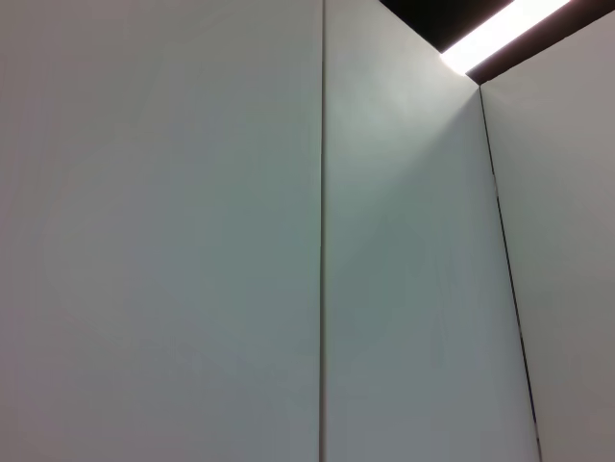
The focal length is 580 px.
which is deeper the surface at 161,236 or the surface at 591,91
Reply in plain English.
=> It would be the surface at 591,91.
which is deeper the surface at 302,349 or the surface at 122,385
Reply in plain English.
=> It would be the surface at 302,349.
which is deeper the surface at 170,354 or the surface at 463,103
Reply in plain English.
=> It would be the surface at 463,103.
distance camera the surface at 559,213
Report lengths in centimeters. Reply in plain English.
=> Somewhere near 88.1 cm.
